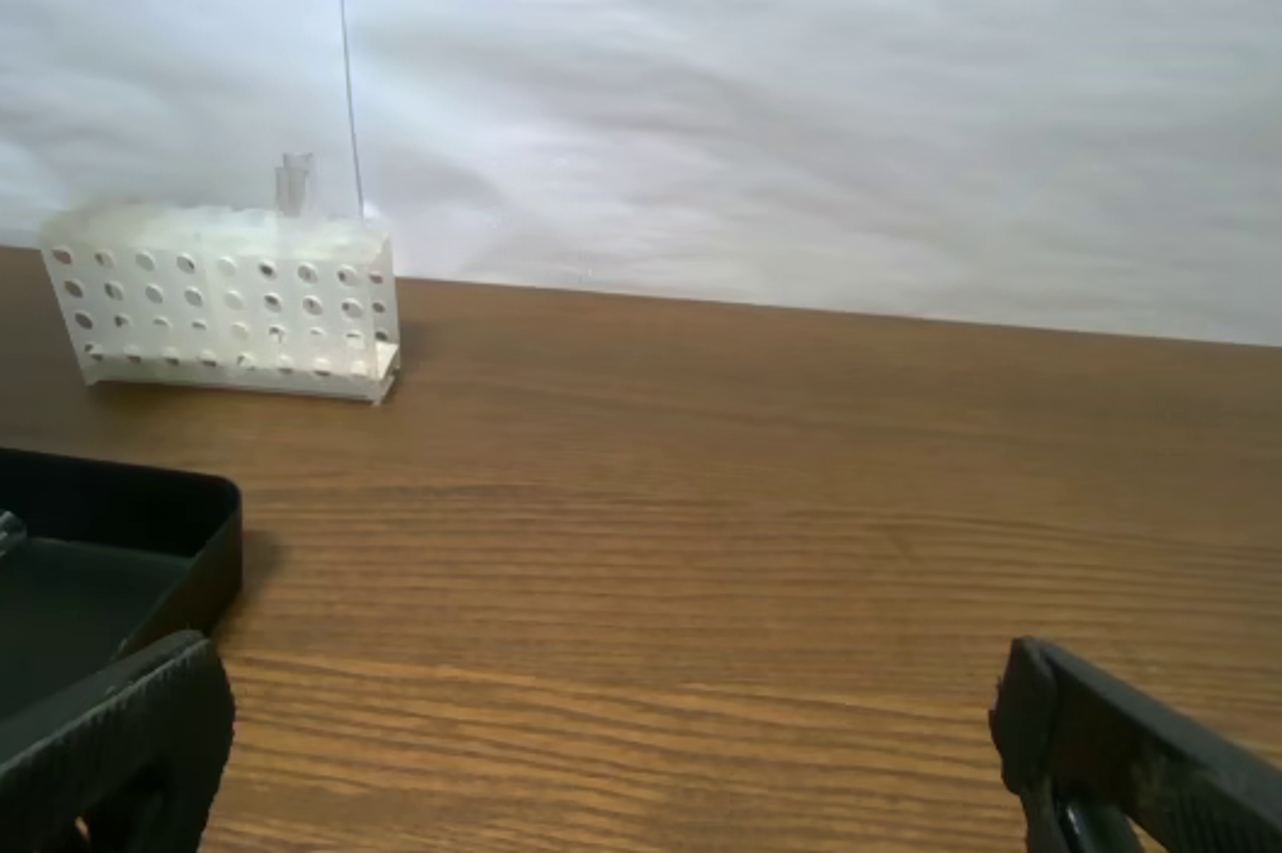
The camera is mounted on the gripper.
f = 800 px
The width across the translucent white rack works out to 10.1cm.
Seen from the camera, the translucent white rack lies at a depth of 44.1cm.
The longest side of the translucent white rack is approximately 18.9cm.
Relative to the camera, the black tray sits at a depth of 33.6cm.
